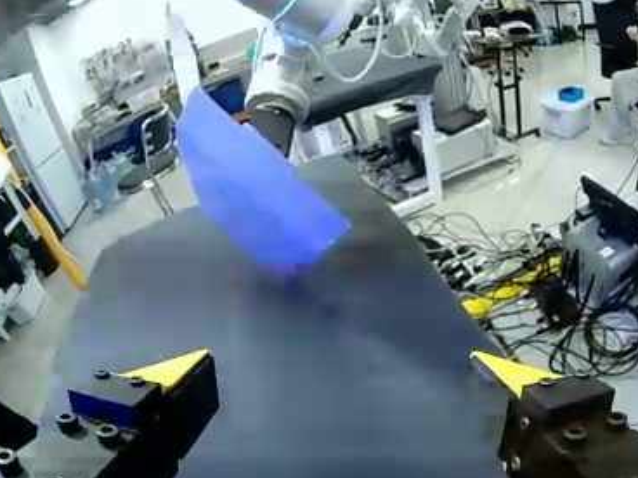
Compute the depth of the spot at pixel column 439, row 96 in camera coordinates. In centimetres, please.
Roughly 193.6 cm from the viewpoint.

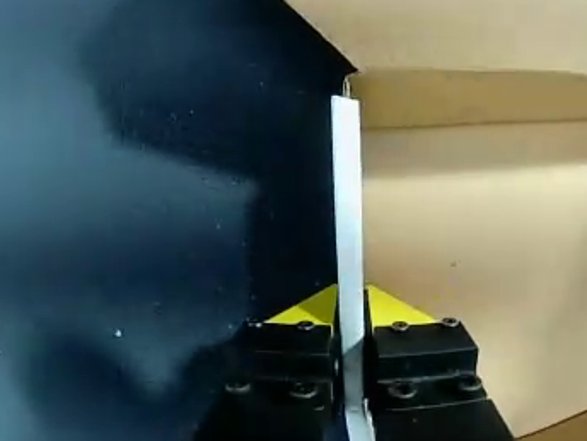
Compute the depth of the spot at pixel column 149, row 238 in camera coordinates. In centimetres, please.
Roughly 11.9 cm from the viewpoint.

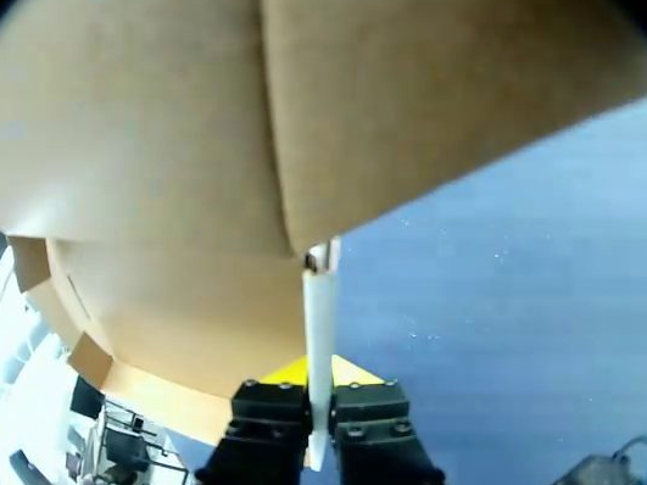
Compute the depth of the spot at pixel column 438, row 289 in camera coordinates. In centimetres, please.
Roughly 21.5 cm from the viewpoint.

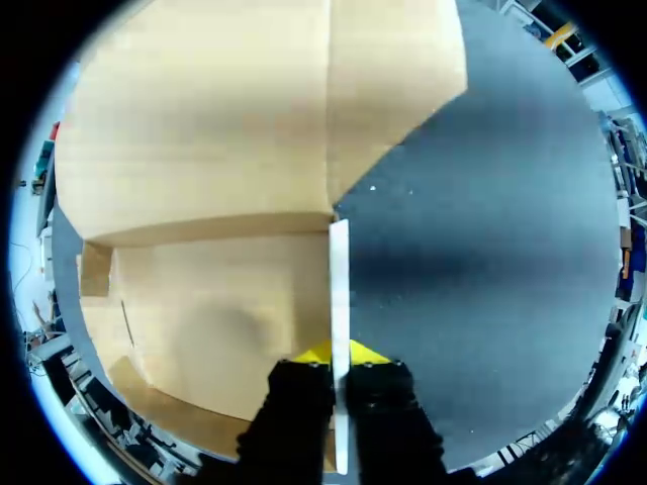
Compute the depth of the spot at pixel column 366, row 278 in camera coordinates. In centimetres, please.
Roughly 10.6 cm from the viewpoint.

